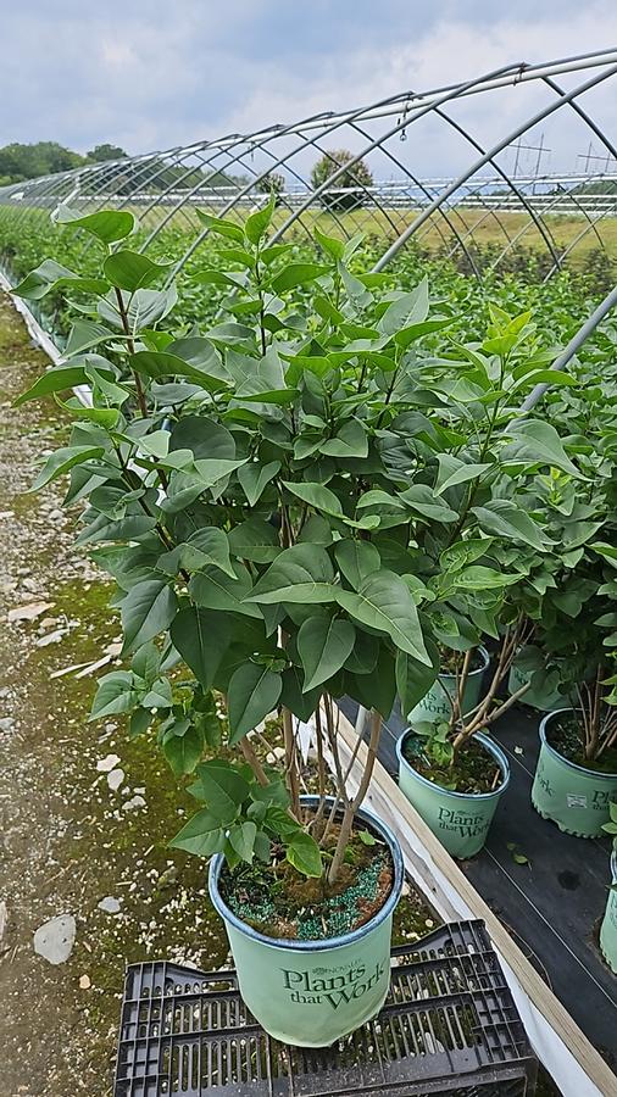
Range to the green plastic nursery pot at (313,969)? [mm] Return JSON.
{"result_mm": 1377}
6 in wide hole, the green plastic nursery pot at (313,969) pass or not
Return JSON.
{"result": false}
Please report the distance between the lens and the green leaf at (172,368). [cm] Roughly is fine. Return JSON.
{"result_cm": 107}
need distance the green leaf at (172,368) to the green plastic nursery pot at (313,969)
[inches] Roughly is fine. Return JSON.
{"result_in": 34}
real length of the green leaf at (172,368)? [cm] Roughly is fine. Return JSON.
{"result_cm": 11}
